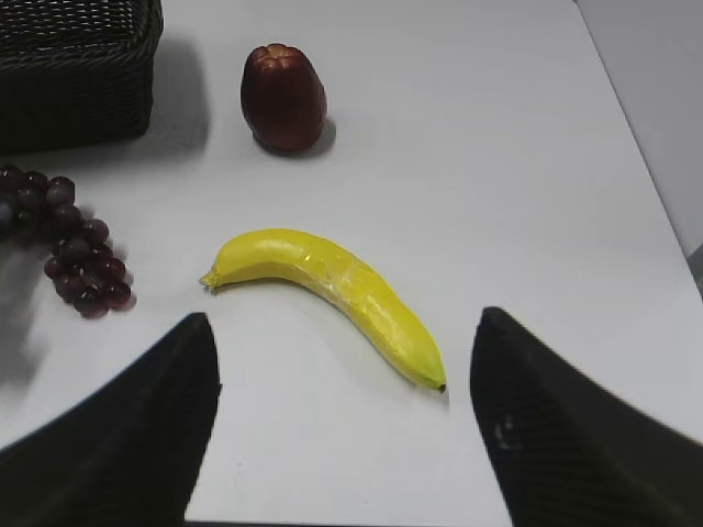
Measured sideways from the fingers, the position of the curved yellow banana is one centimetre to the left.
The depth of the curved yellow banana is thirty-six centimetres.
